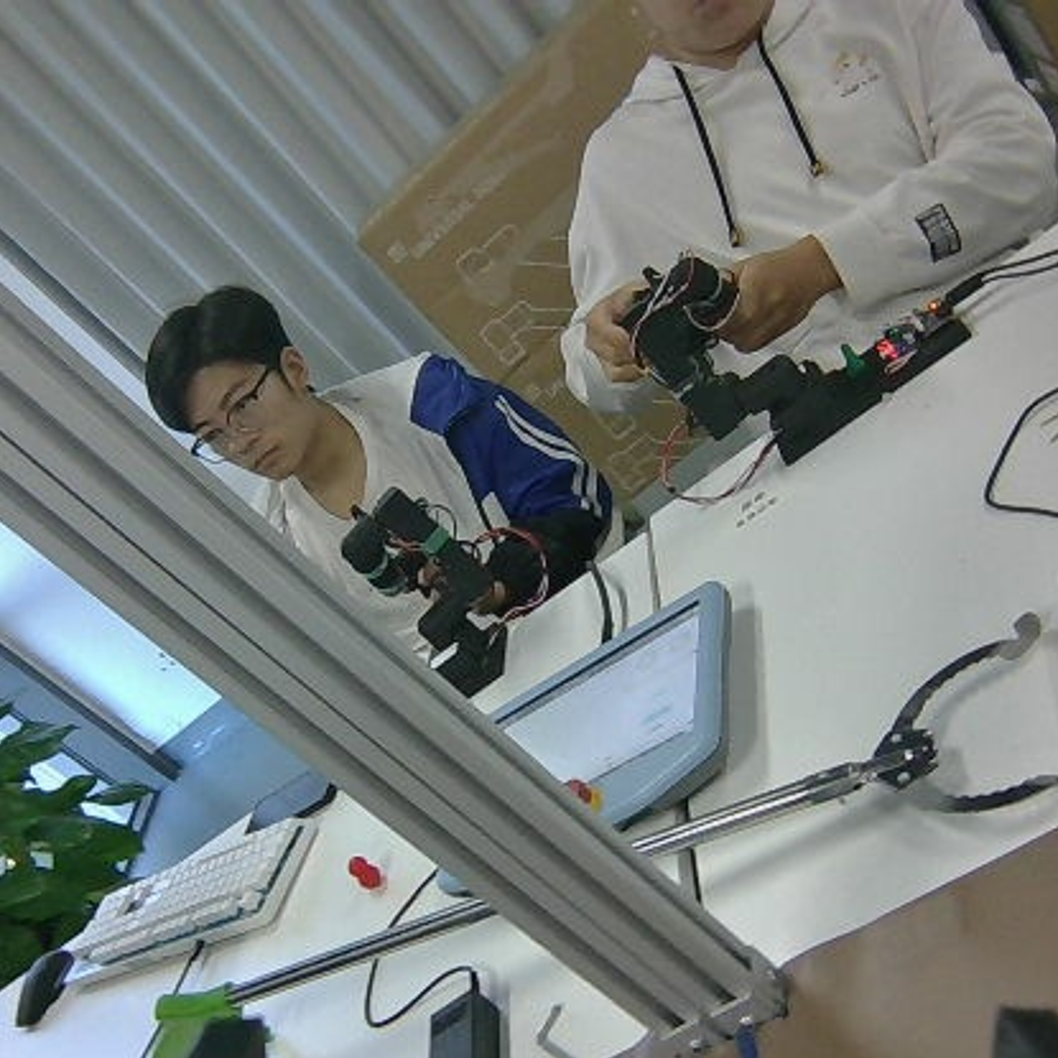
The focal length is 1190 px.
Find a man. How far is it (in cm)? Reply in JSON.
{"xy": [840, 151], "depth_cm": 132.2}
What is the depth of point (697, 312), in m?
1.177
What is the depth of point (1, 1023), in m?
1.588
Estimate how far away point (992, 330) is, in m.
1.034
